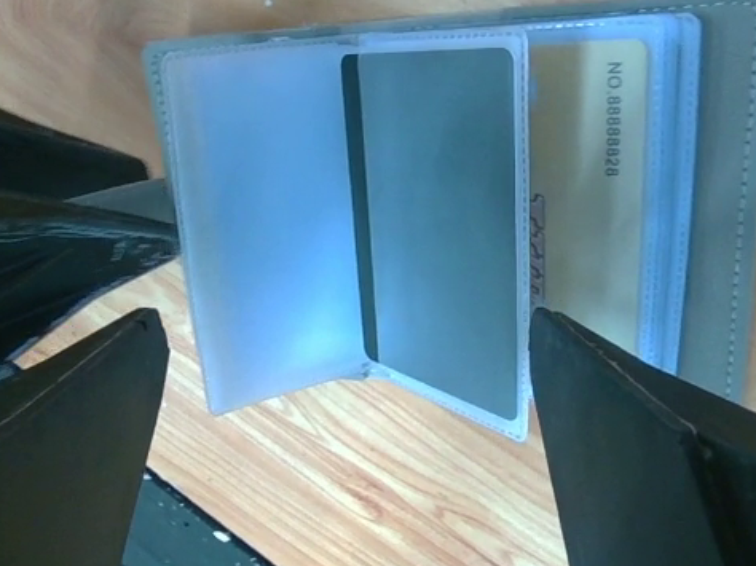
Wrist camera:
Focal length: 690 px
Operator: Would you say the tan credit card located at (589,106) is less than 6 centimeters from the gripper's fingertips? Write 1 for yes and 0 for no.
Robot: 0
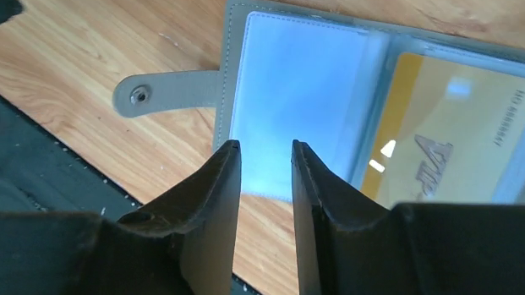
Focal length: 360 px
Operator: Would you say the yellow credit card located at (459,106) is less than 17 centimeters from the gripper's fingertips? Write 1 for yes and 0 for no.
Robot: 1
